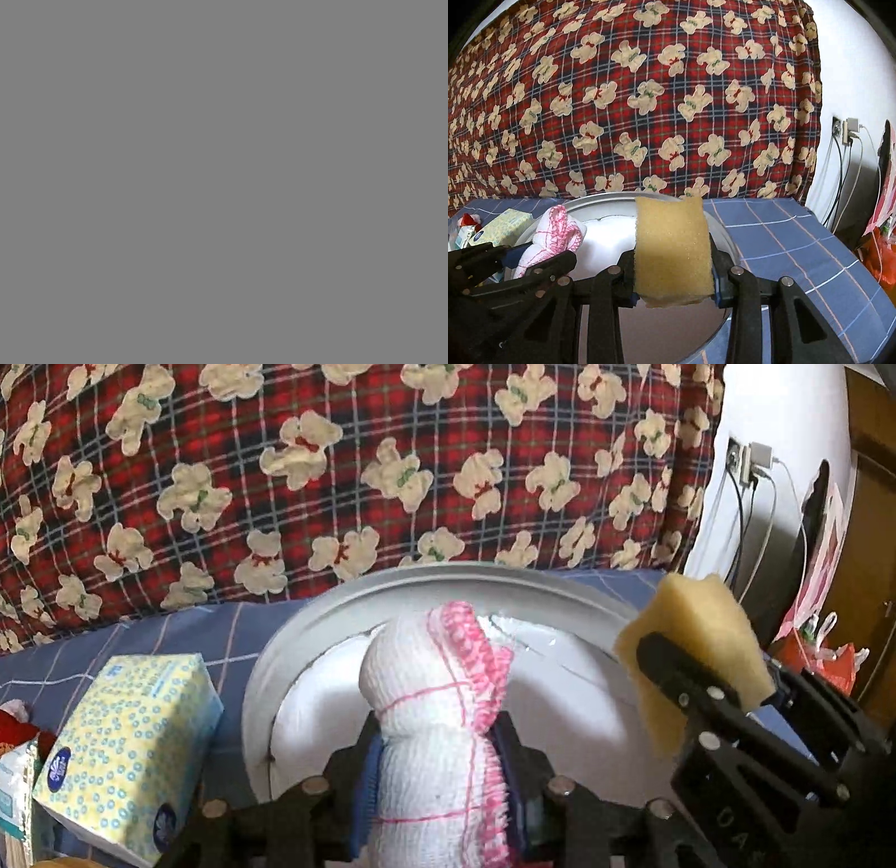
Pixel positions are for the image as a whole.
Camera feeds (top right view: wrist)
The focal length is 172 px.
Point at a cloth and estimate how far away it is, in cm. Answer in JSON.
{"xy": [557, 235], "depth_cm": 11.9}
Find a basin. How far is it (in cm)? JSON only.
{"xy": [724, 238], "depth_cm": 18.5}
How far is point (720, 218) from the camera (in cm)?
34.6
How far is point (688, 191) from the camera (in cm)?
41.5
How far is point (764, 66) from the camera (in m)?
0.281
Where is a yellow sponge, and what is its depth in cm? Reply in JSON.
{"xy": [672, 249], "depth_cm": 8.7}
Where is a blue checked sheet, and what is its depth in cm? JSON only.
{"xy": [784, 241], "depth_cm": 26.7}
